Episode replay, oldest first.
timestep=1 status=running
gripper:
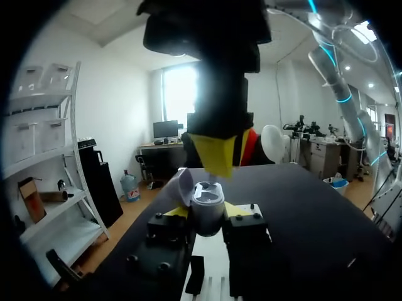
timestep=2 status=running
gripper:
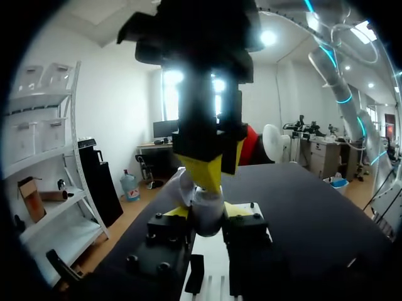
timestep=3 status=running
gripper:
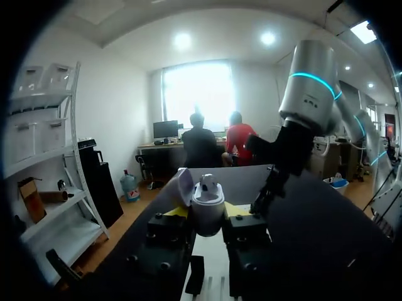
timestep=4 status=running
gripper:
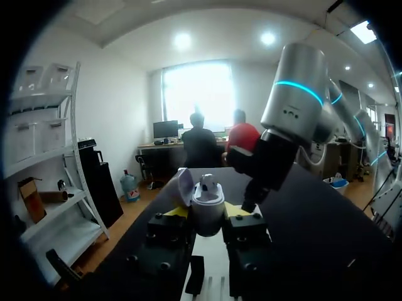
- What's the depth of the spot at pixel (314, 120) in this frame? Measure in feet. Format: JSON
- {"result_ft": 0.5}
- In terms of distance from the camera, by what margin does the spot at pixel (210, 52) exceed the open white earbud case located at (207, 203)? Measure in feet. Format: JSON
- {"result_ft": 6.5}
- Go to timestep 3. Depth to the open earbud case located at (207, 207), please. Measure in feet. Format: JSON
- {"result_ft": 0.3}
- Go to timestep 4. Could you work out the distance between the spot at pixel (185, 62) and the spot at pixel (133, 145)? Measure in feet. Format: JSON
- {"result_ft": 6.9}
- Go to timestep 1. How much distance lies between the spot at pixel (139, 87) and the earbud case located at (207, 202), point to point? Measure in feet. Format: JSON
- {"result_ft": 9.7}
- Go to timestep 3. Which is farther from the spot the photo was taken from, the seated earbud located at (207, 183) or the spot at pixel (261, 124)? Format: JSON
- {"result": "spot at pixel (261, 124)"}
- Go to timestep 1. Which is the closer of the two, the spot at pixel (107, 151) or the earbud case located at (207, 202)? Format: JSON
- {"result": "earbud case located at (207, 202)"}
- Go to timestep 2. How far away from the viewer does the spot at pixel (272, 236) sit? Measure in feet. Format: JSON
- {"result_ft": 0.7}
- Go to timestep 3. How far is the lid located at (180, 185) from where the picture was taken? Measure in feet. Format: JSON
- {"result_ft": 0.3}
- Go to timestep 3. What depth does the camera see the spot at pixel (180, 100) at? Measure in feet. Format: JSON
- {"result_ft": 9.0}
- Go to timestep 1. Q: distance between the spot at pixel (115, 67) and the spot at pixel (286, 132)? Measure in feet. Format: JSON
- {"result_ft": 11.6}
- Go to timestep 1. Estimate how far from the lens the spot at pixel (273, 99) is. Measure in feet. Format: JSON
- {"result_ft": 8.2}
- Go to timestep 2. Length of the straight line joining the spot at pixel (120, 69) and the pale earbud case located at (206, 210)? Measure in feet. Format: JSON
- {"result_ft": 8.8}
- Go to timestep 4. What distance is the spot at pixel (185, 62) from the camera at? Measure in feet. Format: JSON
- {"result_ft": 8.0}
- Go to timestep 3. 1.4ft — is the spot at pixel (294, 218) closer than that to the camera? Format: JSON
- {"result": true}
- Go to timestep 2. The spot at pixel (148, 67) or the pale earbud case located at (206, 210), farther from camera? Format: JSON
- {"result": "spot at pixel (148, 67)"}
